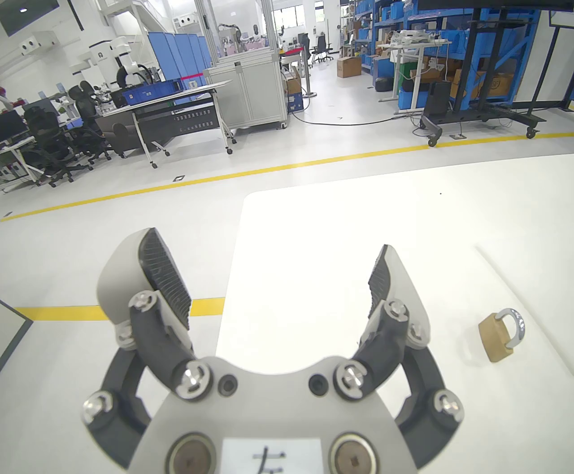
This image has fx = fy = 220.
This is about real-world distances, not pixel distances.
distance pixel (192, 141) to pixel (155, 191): 1.41 m
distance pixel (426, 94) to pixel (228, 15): 2.57 m
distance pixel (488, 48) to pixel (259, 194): 3.06 m
